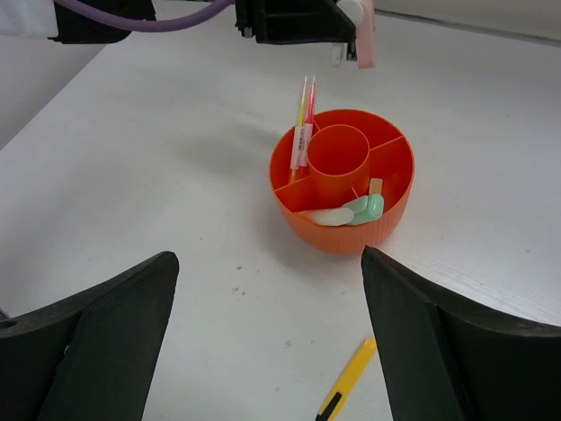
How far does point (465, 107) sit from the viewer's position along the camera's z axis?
48.2 centimetres

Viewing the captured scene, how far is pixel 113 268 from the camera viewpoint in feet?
1.555

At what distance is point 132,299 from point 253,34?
10.88 inches

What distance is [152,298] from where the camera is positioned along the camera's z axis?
0.119 meters

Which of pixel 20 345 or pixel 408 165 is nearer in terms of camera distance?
pixel 20 345

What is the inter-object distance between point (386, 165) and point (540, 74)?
0.972 feet

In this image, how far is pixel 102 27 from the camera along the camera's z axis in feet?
0.942

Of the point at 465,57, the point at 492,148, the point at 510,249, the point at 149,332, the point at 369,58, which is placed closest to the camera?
the point at 149,332

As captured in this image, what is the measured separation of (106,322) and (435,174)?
434mm

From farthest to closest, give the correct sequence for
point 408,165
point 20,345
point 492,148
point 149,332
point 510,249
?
point 492,148
point 510,249
point 408,165
point 149,332
point 20,345

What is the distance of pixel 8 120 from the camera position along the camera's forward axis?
25.86 inches

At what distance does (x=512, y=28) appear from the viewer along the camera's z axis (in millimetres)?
539

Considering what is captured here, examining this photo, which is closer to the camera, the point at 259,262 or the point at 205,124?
the point at 259,262

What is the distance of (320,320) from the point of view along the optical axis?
1.280 feet

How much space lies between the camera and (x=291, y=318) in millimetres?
397

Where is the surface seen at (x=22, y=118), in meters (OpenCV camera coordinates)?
(-0.493, -0.176, 0.671)

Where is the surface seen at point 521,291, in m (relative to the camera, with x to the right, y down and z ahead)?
(0.250, 0.084, 0.363)

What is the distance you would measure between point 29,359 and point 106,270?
0.456 metres

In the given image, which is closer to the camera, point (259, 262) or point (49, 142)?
point (259, 262)

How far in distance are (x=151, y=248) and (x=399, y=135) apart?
0.340 m

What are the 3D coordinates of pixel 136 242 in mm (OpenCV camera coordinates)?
(-198, 44, 486)

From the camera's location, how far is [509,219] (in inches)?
15.74

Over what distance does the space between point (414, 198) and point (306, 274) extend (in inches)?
6.43
